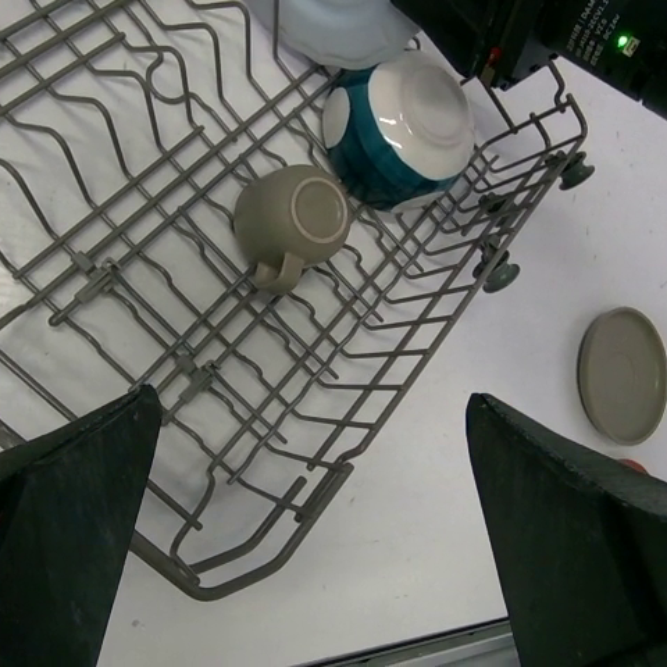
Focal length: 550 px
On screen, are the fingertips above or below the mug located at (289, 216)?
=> Below.
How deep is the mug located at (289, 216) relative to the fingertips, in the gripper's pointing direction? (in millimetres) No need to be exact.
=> ~175 millimeters.
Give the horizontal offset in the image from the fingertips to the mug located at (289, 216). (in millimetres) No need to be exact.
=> Left by 21 millimeters.
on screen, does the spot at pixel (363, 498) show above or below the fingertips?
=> Below.
